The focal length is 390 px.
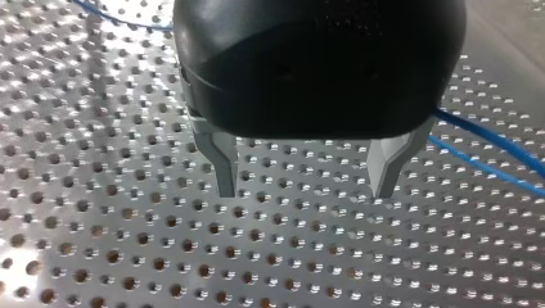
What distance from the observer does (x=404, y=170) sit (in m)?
0.311

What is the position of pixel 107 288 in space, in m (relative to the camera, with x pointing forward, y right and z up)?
(0.234, -0.101, -0.073)

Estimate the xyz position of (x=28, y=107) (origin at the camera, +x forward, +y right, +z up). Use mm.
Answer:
(274, -173, 41)

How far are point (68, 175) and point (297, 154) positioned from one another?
15.9cm

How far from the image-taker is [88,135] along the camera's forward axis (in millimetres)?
274

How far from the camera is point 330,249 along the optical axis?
0.889ft

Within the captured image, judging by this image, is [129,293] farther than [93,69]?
No

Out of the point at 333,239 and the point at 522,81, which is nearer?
the point at 333,239

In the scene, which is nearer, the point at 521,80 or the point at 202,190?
the point at 202,190

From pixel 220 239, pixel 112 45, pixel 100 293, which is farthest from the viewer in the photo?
pixel 112 45

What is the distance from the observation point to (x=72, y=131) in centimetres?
27.2

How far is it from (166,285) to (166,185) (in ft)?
0.219

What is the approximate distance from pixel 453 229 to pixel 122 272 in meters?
0.235

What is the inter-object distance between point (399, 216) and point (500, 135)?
0.135m

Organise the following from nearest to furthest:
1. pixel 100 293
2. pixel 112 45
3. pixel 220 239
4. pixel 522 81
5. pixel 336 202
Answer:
pixel 100 293 < pixel 220 239 < pixel 336 202 < pixel 112 45 < pixel 522 81

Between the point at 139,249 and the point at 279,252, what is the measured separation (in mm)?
90

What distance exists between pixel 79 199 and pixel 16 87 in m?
0.100

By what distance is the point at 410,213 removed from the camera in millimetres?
295

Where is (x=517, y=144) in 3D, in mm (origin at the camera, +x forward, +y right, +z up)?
(344, 211, 19)

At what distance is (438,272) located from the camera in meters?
0.279

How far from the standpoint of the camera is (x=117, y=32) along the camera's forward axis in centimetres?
31.5

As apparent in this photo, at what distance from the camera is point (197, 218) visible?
262 mm

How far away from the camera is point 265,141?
29.7 cm
